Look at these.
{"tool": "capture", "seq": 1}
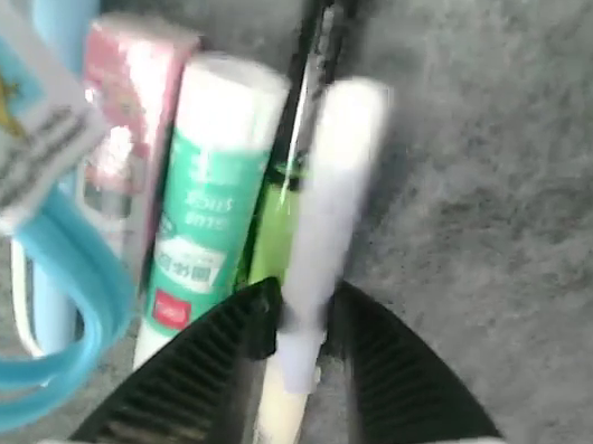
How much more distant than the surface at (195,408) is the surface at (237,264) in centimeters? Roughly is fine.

3

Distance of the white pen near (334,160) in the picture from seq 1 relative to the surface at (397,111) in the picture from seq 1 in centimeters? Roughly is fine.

2

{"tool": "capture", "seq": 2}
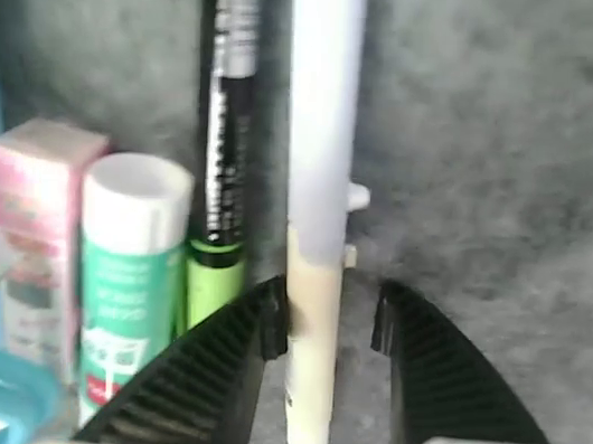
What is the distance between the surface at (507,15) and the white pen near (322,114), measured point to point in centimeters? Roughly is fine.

4

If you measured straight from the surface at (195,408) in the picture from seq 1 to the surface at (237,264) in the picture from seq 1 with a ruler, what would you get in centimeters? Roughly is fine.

3

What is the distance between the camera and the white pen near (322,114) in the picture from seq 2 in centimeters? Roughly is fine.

9

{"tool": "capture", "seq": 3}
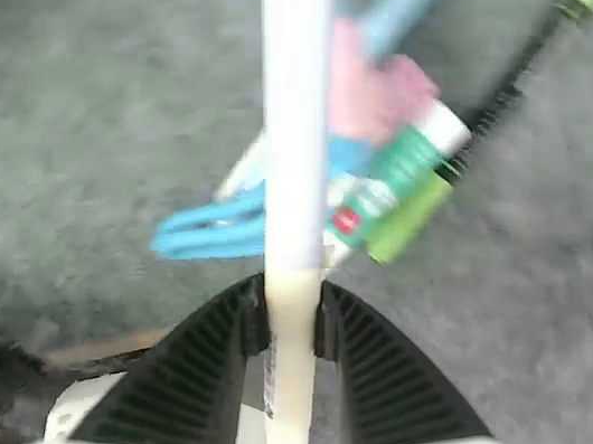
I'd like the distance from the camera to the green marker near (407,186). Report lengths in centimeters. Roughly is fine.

18

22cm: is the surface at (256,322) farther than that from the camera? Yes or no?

No.

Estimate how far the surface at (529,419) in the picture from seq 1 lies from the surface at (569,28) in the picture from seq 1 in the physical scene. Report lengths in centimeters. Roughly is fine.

11

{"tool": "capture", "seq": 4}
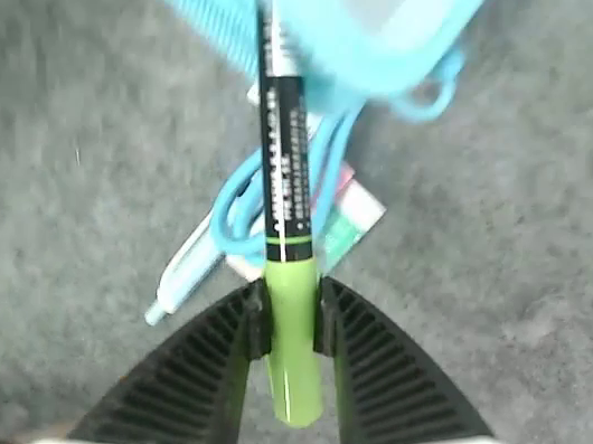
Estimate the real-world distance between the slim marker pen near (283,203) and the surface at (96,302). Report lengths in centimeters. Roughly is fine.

13

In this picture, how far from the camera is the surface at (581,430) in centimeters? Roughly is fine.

25

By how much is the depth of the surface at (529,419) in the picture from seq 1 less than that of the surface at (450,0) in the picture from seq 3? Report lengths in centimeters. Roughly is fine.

3

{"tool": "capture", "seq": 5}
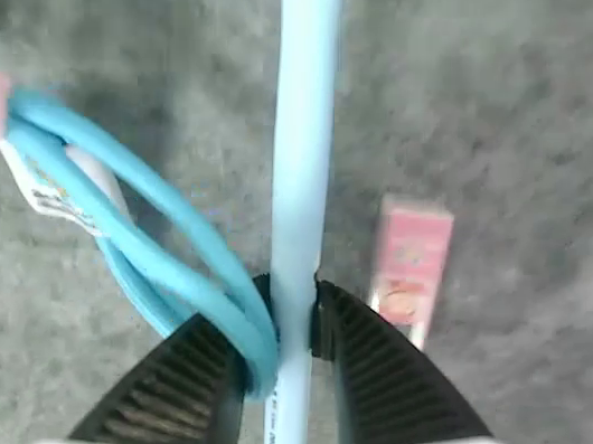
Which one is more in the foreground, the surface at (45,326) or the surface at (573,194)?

surface at (573,194)

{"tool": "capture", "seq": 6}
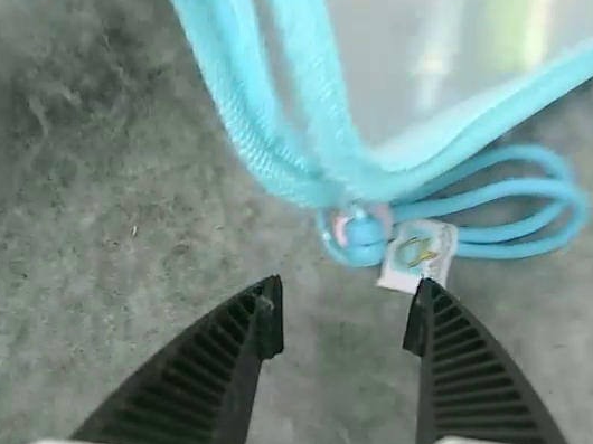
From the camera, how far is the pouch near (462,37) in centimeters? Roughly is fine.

19

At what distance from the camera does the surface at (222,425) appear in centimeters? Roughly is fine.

9

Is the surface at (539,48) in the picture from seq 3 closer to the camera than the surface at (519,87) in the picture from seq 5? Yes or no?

No.

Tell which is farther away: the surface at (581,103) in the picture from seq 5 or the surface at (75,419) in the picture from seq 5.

surface at (75,419) in the picture from seq 5

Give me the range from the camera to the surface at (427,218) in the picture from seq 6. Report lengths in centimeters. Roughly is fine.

19

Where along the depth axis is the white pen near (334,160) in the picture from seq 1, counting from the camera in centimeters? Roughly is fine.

10

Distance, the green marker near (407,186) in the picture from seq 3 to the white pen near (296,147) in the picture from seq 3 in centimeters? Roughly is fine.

9

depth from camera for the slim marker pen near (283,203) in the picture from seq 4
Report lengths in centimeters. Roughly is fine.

13

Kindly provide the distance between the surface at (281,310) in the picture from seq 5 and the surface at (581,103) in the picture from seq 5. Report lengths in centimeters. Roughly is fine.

9

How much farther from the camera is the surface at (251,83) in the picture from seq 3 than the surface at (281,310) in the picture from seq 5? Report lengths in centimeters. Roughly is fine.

6

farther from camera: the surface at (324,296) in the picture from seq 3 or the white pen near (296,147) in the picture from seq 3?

surface at (324,296) in the picture from seq 3

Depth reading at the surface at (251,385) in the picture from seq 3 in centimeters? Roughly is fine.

22

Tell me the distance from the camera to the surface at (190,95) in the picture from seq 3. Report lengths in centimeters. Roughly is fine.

19

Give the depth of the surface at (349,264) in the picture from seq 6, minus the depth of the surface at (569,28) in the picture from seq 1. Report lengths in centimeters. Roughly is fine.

9

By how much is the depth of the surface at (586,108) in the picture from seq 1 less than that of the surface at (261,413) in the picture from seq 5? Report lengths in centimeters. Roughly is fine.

6

